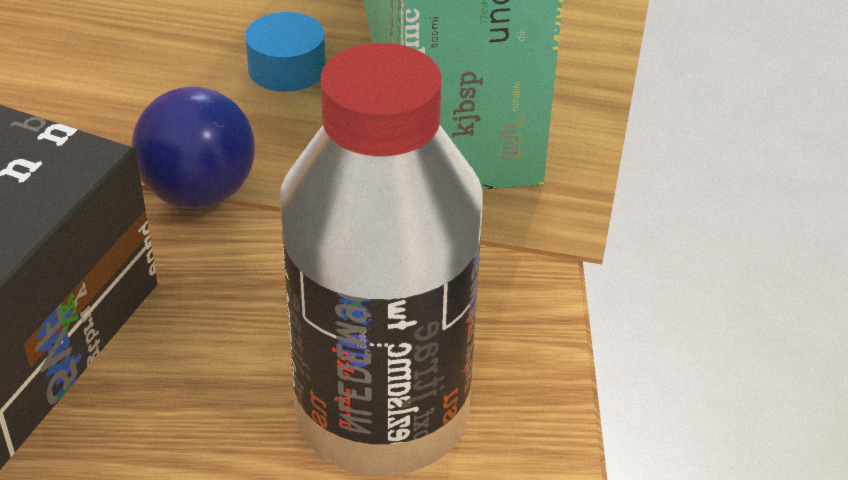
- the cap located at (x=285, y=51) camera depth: 52.7 centimeters.
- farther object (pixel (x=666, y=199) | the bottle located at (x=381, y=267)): Pixel (x=666, y=199).
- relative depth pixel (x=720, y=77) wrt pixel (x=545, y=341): 138.2 centimeters.
